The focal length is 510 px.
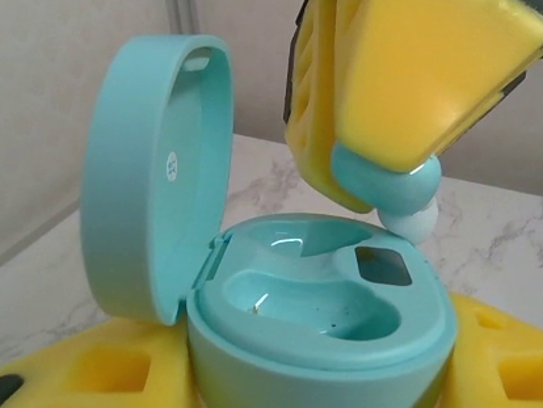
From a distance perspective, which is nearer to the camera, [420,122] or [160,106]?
[160,106]

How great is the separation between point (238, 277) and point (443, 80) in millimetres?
46

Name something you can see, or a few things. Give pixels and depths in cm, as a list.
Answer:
- open teal charging case (316, 346): 6.1 cm
- teal earbud (387, 185): 9.0 cm

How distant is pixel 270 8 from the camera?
76.4cm

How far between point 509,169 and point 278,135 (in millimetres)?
380

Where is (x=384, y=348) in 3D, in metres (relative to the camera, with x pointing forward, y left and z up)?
(0.061, -0.014, -0.017)

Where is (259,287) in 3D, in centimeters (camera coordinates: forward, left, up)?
(7.9, 0.2, -1.3)

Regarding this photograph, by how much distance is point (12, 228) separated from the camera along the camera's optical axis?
0.66 m

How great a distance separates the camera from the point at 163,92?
0.183 feet

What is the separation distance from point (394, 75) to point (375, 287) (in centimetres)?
3.5

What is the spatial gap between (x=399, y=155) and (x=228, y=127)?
0.04m

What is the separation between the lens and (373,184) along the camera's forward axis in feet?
0.30

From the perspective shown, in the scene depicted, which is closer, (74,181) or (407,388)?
(407,388)

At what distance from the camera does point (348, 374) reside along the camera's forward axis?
0.193ft

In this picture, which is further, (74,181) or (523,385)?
(74,181)

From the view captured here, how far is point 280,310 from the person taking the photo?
0.08m

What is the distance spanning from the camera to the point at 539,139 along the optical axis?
679mm

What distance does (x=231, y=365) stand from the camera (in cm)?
6.3
